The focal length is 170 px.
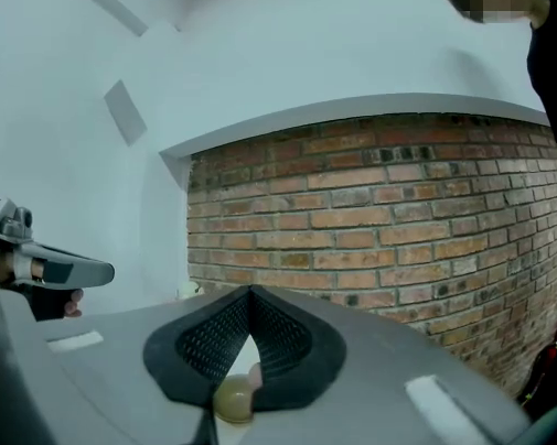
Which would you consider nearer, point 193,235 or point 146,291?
point 146,291

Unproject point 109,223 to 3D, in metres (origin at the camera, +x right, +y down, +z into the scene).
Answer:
(-0.479, 0.015, 0.334)

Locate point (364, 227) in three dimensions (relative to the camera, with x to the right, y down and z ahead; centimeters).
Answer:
(24.8, 1.7, 46.4)

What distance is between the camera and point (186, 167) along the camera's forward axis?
0.61 meters

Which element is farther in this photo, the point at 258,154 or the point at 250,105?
the point at 258,154

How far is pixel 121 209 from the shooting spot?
0.38m

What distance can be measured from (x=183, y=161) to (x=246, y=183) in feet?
1.03

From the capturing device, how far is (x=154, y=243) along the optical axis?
1.575ft

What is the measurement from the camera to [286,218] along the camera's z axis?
51.8cm

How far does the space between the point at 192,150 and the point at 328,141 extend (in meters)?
0.48

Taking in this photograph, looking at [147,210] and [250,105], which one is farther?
[147,210]

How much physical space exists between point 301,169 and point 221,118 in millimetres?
293

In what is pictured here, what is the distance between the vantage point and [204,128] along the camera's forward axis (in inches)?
16.82

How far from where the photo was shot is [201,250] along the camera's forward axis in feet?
1.93

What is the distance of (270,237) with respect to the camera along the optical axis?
526 mm

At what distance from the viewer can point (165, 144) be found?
46.7 cm

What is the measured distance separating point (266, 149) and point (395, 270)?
0.55m

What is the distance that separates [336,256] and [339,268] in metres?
0.04

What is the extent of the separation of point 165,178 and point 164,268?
33.8 centimetres

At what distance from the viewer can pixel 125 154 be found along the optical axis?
1.424 feet

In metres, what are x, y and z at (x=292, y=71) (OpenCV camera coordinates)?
(0.055, -0.421, 0.360)
